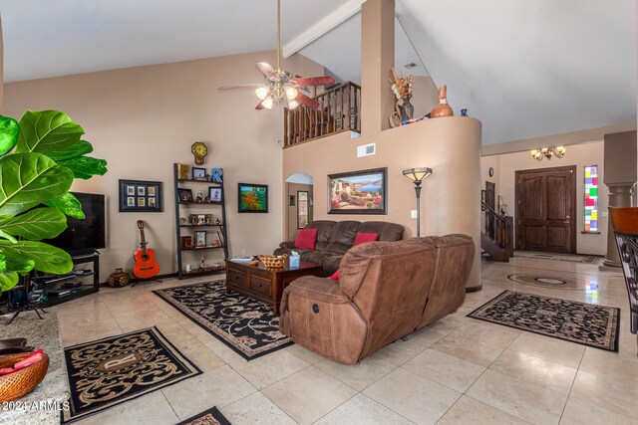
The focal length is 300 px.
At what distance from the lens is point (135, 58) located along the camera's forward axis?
15.2 feet

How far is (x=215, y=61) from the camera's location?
19.1 feet

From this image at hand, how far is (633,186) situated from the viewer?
5.83 m

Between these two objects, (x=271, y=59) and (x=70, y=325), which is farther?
(x=271, y=59)

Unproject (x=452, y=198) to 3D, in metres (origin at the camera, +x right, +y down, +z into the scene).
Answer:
(1.96, -0.21, 4.39)

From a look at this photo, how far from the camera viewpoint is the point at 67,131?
660mm

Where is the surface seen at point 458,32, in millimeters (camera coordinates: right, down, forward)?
(2305, -2990, 4957)

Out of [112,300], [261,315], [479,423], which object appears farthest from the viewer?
[112,300]

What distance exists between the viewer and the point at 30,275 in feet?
11.6

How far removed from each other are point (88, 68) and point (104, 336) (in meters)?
3.84

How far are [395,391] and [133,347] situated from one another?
219cm

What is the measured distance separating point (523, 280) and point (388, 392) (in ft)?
14.5

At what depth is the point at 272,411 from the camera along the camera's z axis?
1.78m

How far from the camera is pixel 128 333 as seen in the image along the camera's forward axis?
2871 mm

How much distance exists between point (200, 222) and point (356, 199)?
2920 millimetres

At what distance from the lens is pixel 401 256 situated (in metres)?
2.09

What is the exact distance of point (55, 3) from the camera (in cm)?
280

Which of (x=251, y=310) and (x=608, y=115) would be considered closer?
(x=251, y=310)

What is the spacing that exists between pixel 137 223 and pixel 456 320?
4.95 m

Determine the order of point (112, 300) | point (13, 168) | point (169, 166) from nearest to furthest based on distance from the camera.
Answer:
1. point (13, 168)
2. point (112, 300)
3. point (169, 166)

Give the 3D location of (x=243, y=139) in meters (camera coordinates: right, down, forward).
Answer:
(-1.57, -1.52, 6.24)

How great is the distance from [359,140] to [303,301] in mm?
3796

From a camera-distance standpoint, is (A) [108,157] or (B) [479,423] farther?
(A) [108,157]
